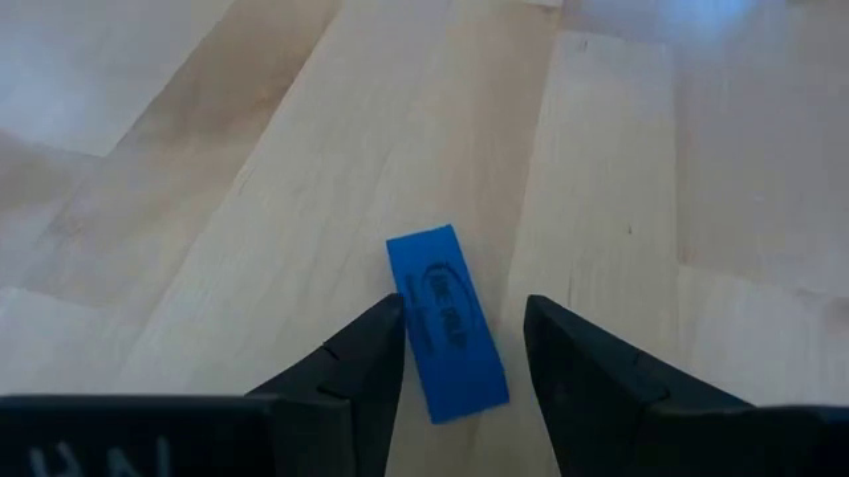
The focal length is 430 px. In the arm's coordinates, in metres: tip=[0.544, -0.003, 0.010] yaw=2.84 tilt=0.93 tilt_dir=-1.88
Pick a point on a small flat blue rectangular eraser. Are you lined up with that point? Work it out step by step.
Small flat blue rectangular eraser: at (446, 325)
Spot straight below the gripper: (467, 321)
Error right in the image ≈ -0.006 m
Error up in the image ≈ -0.002 m
Image right, in the arm's axes = (cos(yaw), sin(yaw)) = (cos(2.84), sin(2.84)) = (-0.955, 0.297)
Image up, in the arm's axes = (-sin(yaw), cos(yaw)) = (-0.297, -0.955)
Move = error right × image right + error up × image up = -0.006 × (-0.955, 0.297) + (-0.002) × (-0.297, -0.955) = (0.006, 0.000) m
New position = tip + move = (0.544, -0.003) + (0.006, 0.000) = (0.550, -0.003) m
Distance to move = √(0.006² + 0.000²) = 0.006 m
Lined up (within 0.02 m)? 0.006 < 0.02, so yes
